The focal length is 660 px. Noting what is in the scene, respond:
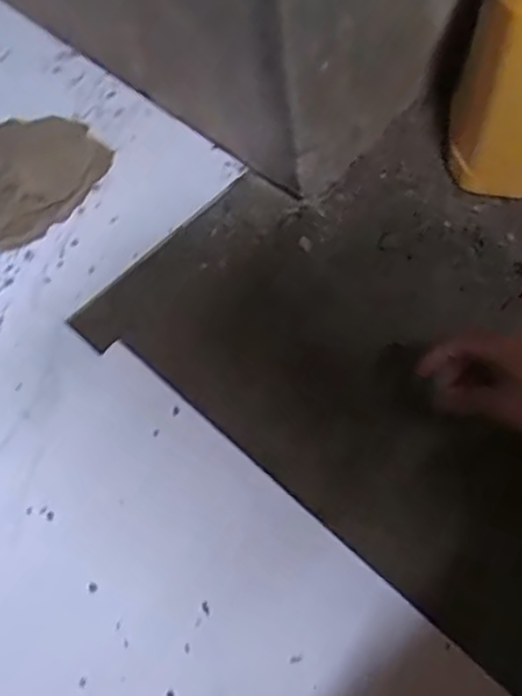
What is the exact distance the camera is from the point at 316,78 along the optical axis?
2.089 ft

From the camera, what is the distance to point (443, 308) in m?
0.68

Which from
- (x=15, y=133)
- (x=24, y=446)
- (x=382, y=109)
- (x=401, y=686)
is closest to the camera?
(x=401, y=686)

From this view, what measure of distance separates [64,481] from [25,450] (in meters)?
0.05

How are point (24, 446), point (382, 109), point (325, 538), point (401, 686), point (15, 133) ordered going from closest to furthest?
point (401, 686), point (325, 538), point (24, 446), point (382, 109), point (15, 133)

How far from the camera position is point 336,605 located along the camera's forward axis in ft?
1.77

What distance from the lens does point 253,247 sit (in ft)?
2.36

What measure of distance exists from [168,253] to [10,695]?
0.42m

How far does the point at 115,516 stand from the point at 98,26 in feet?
1.81

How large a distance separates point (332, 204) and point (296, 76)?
151 mm

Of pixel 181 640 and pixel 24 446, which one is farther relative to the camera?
pixel 24 446

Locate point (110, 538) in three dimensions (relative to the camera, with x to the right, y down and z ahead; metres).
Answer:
(-0.128, 0.163, 0.584)

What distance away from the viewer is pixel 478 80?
63.6 centimetres

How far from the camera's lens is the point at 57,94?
0.84 metres

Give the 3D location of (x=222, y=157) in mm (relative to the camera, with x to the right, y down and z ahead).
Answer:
(-44, -223, 768)

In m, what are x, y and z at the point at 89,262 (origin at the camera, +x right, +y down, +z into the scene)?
(-0.184, -0.093, 0.726)

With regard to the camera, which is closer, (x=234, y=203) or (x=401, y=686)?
(x=401, y=686)

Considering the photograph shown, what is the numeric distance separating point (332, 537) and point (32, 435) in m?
0.29

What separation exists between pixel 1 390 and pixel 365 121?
0.46m

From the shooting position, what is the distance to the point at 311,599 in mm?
543

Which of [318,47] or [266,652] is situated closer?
[266,652]

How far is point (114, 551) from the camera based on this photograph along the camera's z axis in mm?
579

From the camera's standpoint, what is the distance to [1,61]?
88.2 centimetres
